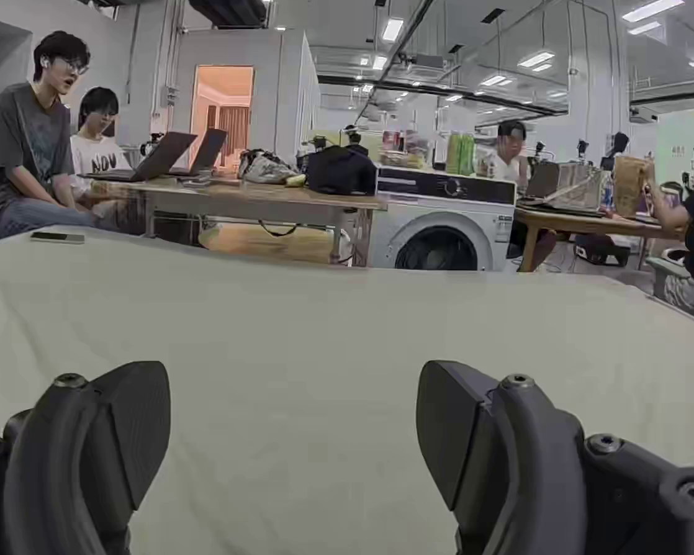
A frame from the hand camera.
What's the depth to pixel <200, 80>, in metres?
5.28
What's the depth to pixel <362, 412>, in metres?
0.42
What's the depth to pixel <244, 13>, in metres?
4.36
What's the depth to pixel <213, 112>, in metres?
5.87
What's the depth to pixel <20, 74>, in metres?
2.56
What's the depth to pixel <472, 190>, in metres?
1.28
